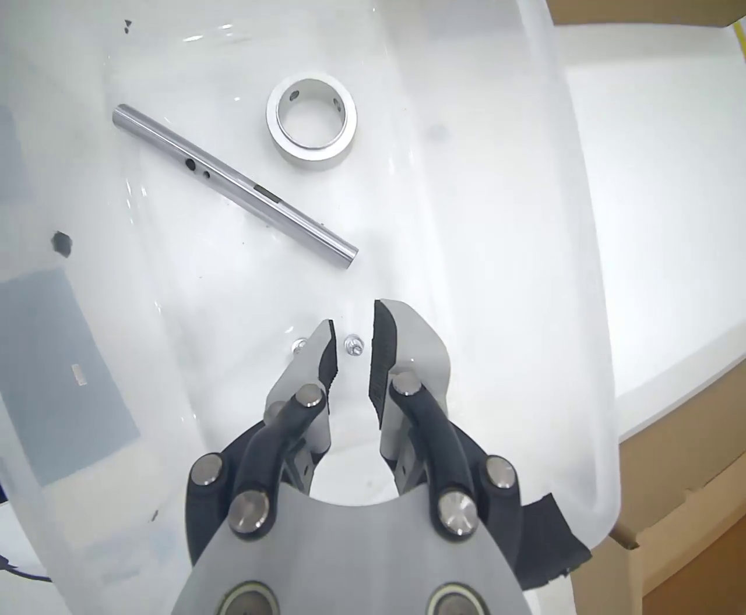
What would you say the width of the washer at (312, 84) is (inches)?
2 in

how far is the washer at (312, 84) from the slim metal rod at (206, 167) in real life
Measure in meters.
0.08 m

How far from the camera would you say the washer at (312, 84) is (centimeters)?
16 cm

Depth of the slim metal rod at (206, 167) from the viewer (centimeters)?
16 cm

